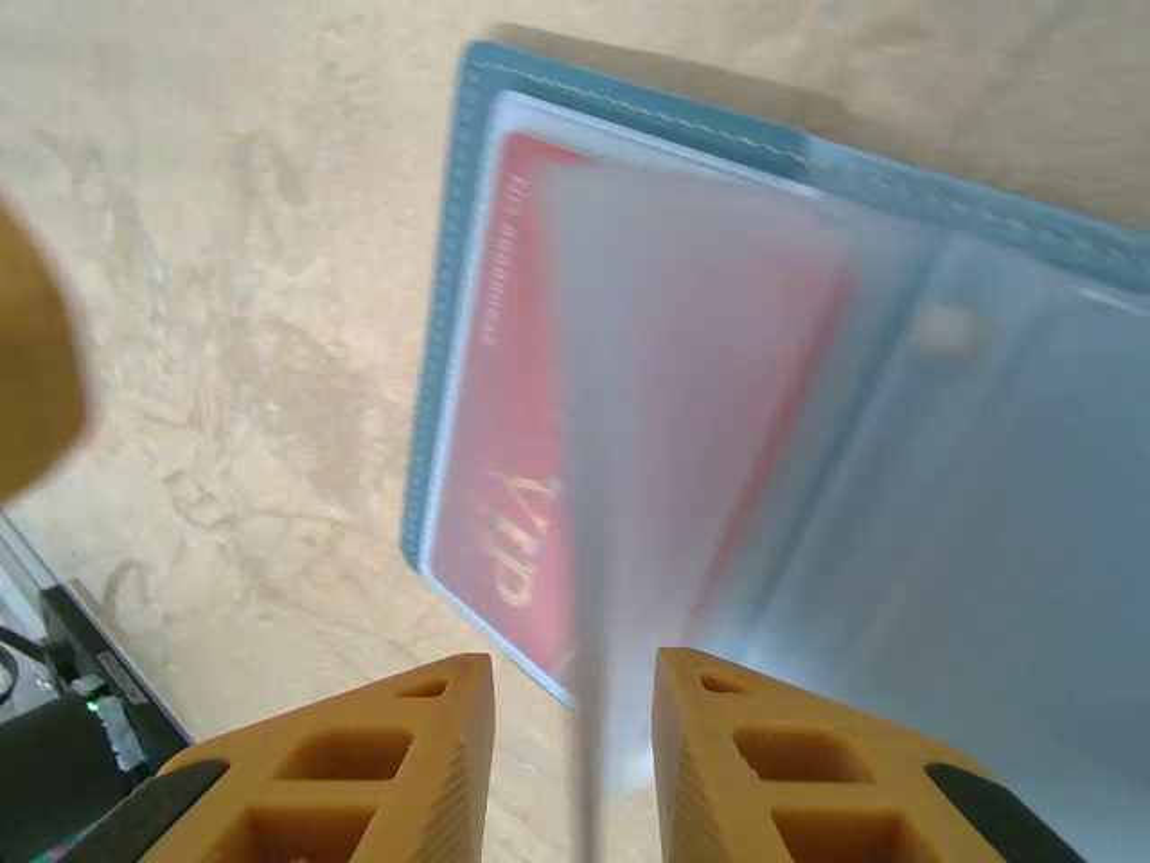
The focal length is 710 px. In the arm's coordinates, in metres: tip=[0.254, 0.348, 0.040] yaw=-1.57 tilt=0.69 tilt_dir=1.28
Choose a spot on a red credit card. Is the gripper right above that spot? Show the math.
Red credit card: at (496, 552)
Where the gripper would land: (673, 607)
Error right in the picture ≈ -0.039 m
Error up in the picture ≈ -0.002 m
Picture right, in the arm's axes = (cos(yaw), sin(yaw)) = (cos(-1.57), sin(-1.57)) = (0.001, -1.000)
Picture up, in the arm's axes = (-sin(yaw), cos(yaw)) = (1.000, 0.001)
Move = error right · picture right + error up · picture up = -0.039 · (0.001, -1.000) + (-0.002) · (1.000, 0.001) = (-0.002, 0.039) m
Target = tip + move = (0.254, 0.348) + (-0.002, 0.039) = (0.252, 0.387) m
Distance to move = √((-0.002)² + 0.039²) = 0.039 m
Lined up (within 0.02 m)? 0.039 ≥ 0.02, so no
